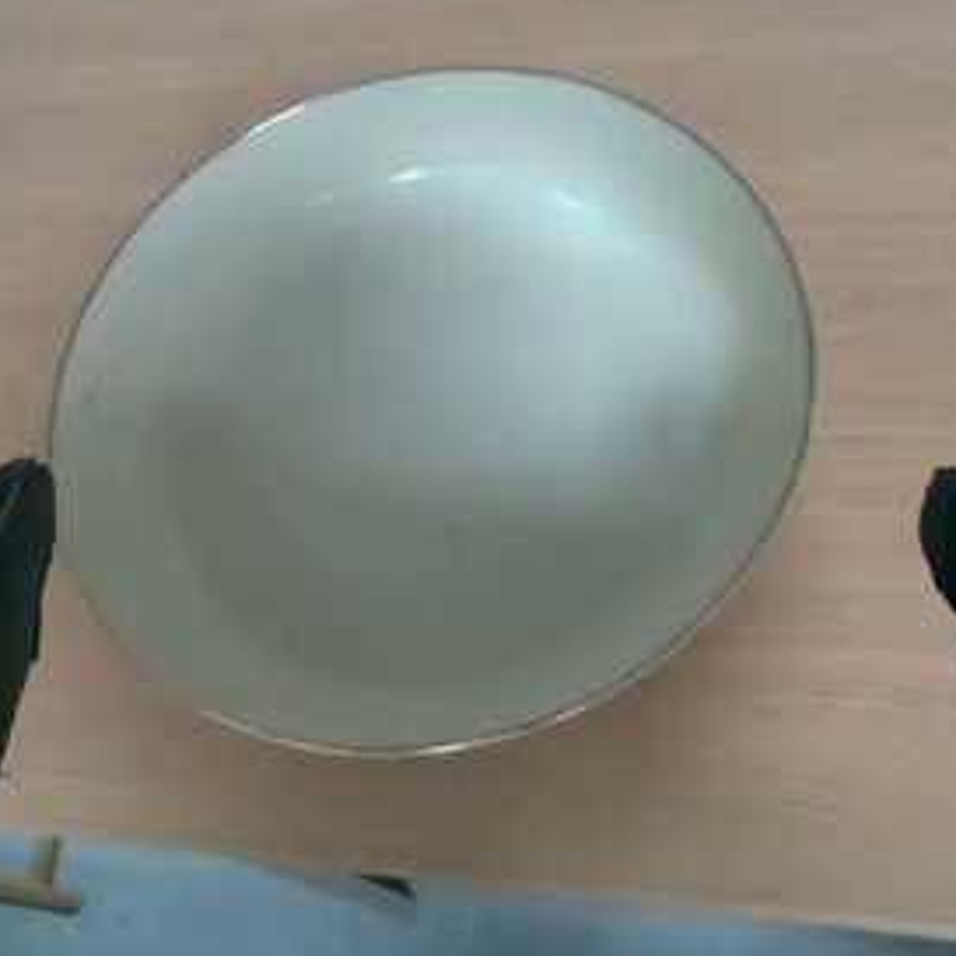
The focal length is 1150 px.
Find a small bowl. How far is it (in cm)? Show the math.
Location: (435, 404)
Endpoints: (111, 625), (755, 196)
Size in the image = √((755 − 111)² + (625 − 196)²) = 774 px
Real size ≈ 15.7 cm
Distance = focal length × real size / size in the image = 1150 × 15.7 / 774 = 23.3 cm
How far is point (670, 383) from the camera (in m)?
0.24
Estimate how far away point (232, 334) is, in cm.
27.0
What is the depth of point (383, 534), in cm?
23.9
